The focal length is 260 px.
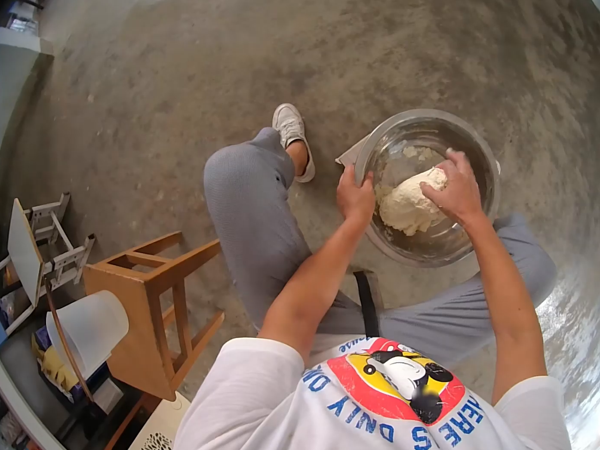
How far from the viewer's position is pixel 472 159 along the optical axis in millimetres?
498

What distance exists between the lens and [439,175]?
0.417m

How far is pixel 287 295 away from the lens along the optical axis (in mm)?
354

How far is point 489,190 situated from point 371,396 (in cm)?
51.5

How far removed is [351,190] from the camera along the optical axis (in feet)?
1.561

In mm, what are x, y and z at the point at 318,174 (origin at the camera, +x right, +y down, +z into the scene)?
(55, -154, 793)

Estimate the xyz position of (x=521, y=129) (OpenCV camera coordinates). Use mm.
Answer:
(787, -376, 667)

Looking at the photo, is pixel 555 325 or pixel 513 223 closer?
pixel 513 223

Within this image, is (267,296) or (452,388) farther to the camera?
(267,296)

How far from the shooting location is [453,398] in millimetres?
180

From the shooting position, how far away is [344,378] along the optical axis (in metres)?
0.218

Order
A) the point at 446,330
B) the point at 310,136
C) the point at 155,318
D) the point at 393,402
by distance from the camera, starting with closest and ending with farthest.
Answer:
the point at 393,402
the point at 446,330
the point at 155,318
the point at 310,136

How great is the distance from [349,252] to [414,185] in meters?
0.190

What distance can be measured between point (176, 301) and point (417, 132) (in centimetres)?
68.9

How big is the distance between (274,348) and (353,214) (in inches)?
11.00

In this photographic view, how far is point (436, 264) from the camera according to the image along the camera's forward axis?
1.663 ft

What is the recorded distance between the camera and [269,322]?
1.073 ft

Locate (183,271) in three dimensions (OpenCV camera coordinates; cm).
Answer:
(-27.8, 10.3, 57.4)

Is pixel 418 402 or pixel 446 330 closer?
pixel 418 402

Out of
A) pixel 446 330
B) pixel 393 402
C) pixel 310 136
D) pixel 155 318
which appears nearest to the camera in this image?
pixel 393 402

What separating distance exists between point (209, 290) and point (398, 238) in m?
0.678

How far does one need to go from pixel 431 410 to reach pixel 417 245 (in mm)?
432

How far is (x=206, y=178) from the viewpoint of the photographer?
0.362 meters
